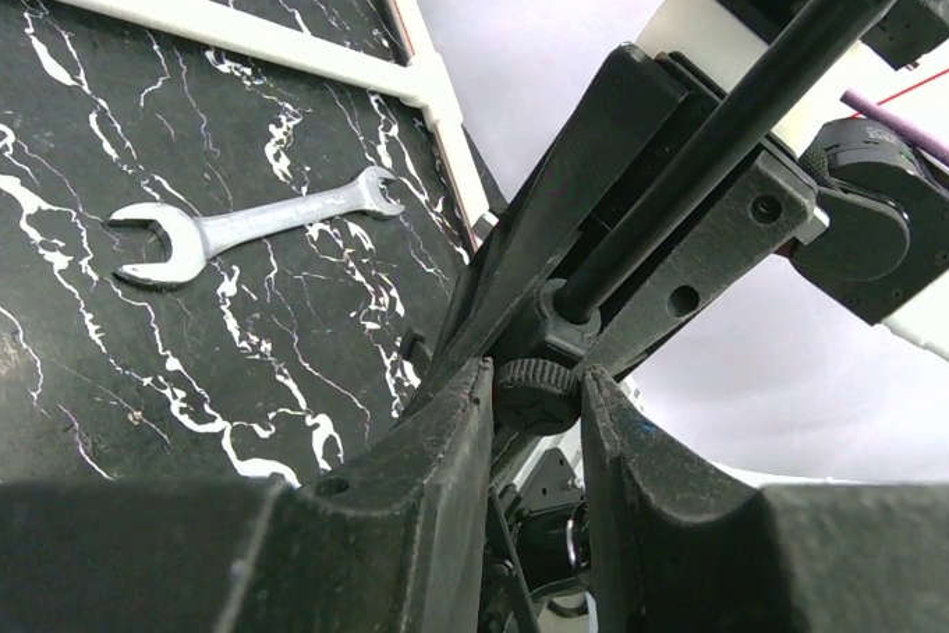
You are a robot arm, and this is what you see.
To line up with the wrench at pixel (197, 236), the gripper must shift left.
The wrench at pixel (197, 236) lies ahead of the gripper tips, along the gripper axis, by 15.7 centimetres.
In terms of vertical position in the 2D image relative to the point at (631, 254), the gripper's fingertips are further down.
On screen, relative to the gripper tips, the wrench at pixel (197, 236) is higher.
